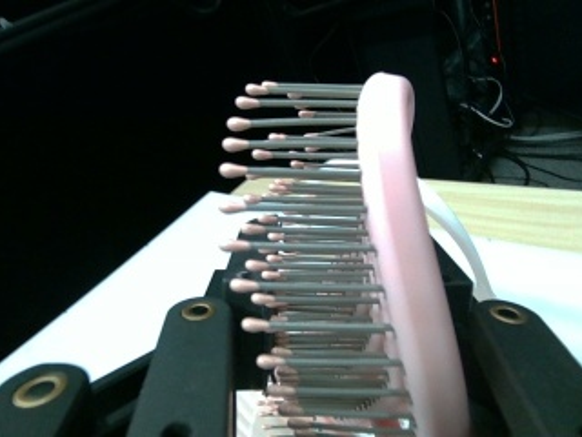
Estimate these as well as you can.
At which pixel can you see the hairbrush, and how far away, in cm? Answer: (397,237), 6.7 cm
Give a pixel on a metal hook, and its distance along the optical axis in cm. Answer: not in the image
Estimate depth: the spot at pixel (317,66). In cm, please. Number only. Answer: 126.4
